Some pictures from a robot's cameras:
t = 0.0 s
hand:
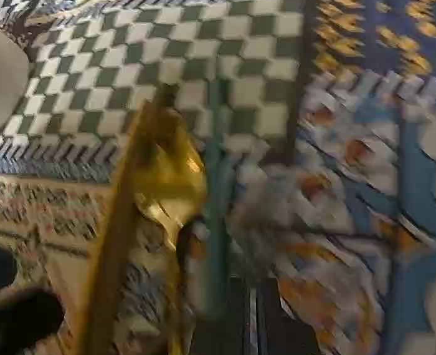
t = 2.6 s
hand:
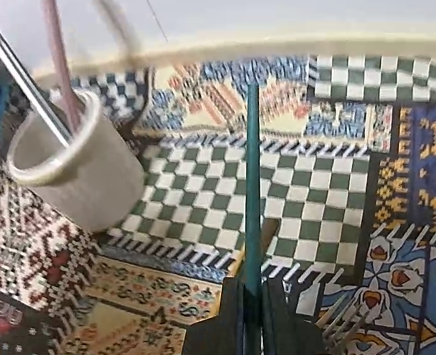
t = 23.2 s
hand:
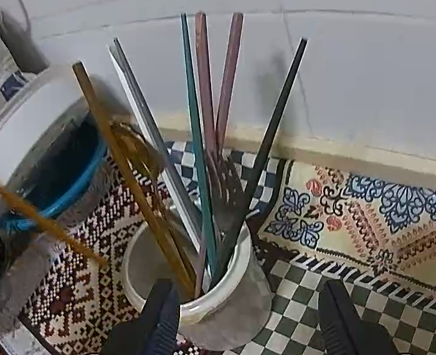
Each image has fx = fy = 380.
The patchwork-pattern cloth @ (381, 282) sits 27.3 centimeters from the camera.
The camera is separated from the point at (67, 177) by 43.3 centimeters.
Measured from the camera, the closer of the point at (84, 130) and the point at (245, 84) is the point at (245, 84).
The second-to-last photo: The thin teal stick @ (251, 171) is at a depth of 14.2 centimeters.
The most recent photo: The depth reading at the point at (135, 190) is 26.2 centimeters.
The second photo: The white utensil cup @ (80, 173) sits 27.0 centimeters from the camera.
